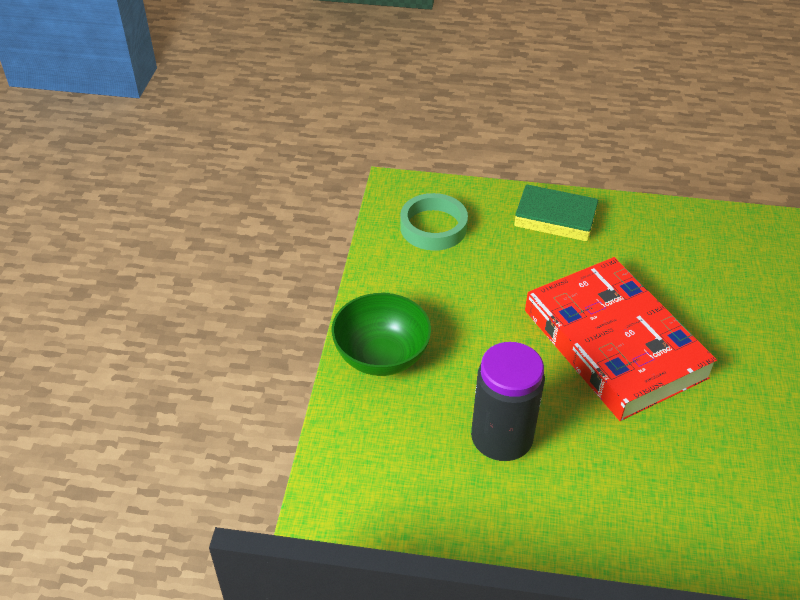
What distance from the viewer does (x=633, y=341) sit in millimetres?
1156

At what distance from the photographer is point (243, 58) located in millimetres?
3137

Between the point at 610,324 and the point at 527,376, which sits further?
the point at 610,324

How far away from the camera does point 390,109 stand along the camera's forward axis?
294.3cm

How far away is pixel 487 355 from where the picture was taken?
1.008 metres

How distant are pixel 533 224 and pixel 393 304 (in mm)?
271

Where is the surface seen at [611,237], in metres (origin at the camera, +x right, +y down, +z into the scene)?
(0.303, -0.090, 1.339)

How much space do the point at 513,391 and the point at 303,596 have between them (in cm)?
30.3

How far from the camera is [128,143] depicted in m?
2.812

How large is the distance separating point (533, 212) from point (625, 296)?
20.3cm

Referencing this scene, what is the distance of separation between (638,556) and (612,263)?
0.413 metres

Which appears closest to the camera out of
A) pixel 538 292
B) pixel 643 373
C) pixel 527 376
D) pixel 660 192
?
pixel 527 376

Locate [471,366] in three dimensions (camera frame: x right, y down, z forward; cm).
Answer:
(9.0, 8.4, 117.3)

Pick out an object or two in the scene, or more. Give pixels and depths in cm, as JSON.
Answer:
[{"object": "sponge", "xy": [556, 212], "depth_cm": 133.7}, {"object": "book", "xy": [619, 337], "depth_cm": 116.1}]

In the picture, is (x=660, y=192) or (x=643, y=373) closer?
(x=643, y=373)

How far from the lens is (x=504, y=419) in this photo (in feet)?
3.321

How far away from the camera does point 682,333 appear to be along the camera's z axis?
116.6 centimetres

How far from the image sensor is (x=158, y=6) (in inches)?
132.55
